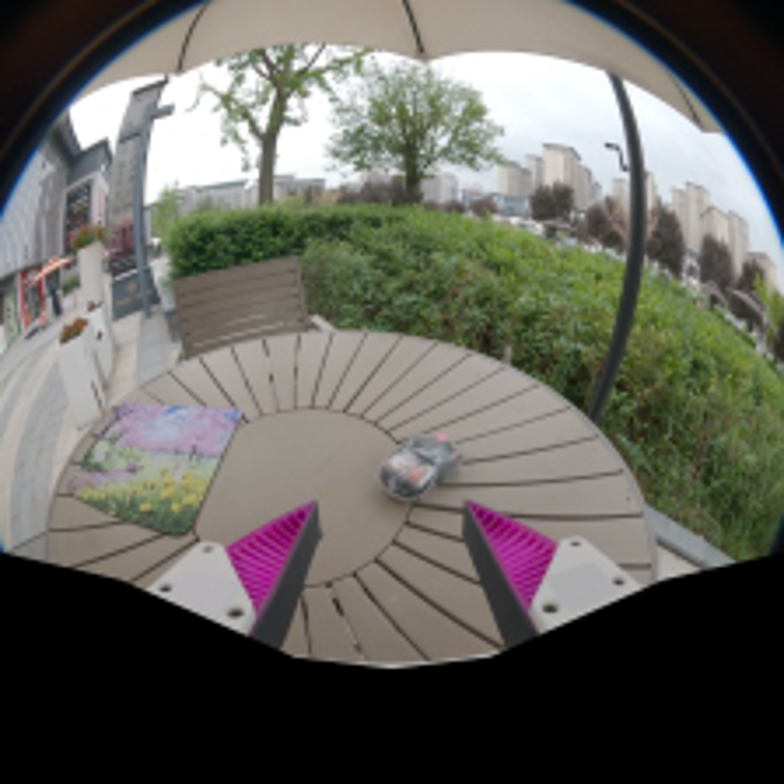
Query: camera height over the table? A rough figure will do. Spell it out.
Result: twenty-five centimetres
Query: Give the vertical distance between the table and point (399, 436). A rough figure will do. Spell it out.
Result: zero centimetres
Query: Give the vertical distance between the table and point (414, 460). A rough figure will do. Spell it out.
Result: three centimetres
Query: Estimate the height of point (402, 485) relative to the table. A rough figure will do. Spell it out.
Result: two centimetres
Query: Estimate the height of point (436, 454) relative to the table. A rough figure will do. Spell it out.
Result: three centimetres
